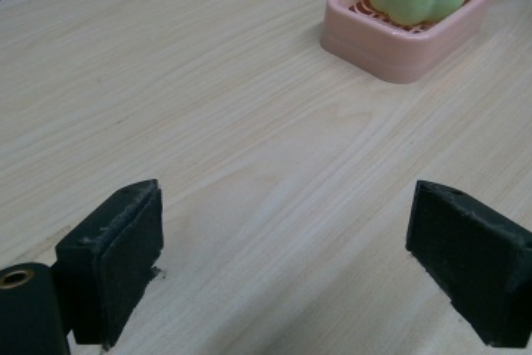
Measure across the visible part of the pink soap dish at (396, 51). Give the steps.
Physical span ~ 10.8 cm
Opposite edges: (321, 41), (464, 41)
Span in pixels = 464 - 321 = 143 px
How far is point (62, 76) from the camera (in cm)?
24.7
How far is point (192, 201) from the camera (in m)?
0.176
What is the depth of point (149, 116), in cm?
21.6
